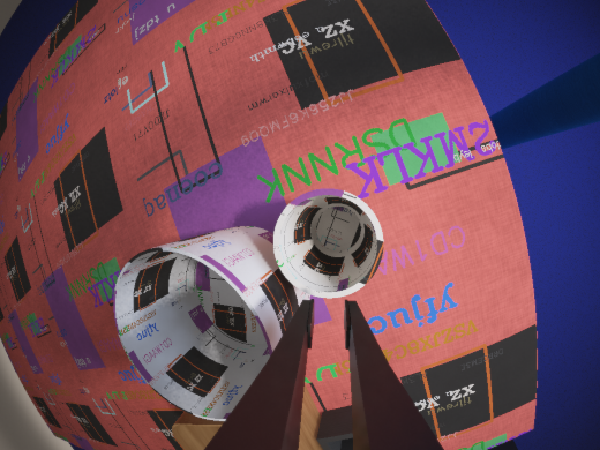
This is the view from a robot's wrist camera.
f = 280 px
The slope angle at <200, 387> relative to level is 90°.
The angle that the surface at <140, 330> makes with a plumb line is 0°.
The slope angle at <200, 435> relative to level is 90°.
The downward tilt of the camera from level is 76°.
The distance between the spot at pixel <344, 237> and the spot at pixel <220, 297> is 136 millimeters.
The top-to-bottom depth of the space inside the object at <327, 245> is 81 millimeters.
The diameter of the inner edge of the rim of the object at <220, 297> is 120 millimeters.
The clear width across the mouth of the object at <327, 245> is 57 millimeters.
